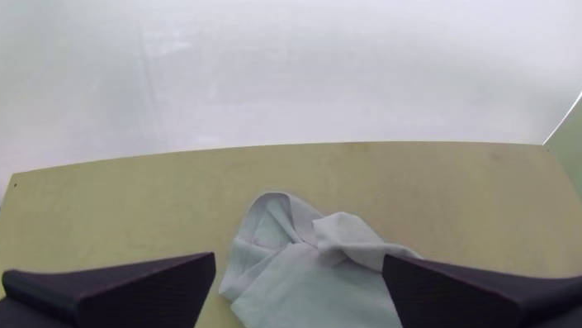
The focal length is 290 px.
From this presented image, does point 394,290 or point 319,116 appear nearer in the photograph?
point 394,290

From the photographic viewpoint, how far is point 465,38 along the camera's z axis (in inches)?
16.96

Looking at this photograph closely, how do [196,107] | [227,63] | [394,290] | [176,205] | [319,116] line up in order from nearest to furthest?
[394,290] < [176,205] < [227,63] < [196,107] < [319,116]

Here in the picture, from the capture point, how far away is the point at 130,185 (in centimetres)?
34.0

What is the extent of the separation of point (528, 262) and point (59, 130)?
0.880 meters

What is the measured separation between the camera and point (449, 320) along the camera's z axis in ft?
0.192

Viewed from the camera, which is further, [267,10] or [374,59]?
[374,59]

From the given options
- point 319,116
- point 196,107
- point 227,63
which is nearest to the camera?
point 227,63

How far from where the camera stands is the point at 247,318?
24.7 centimetres

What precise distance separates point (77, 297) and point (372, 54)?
1.626 ft

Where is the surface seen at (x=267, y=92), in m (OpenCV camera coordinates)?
(-0.040, -0.122, 0.479)

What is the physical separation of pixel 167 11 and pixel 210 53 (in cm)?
9.5

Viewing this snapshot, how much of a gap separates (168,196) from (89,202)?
0.121 metres

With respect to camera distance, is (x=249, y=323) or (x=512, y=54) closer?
(x=249, y=323)

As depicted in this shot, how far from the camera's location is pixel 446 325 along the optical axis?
0.059 meters

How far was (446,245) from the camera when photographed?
33.2cm

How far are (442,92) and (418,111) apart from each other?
70mm

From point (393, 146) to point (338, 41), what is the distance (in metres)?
0.190

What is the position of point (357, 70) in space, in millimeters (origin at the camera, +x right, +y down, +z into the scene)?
(115, -165, 471)

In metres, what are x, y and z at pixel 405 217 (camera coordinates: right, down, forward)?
(0.153, 0.070, 0.354)

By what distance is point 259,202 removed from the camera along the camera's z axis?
0.347 m

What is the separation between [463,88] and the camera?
0.531 m

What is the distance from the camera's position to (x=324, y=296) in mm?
251
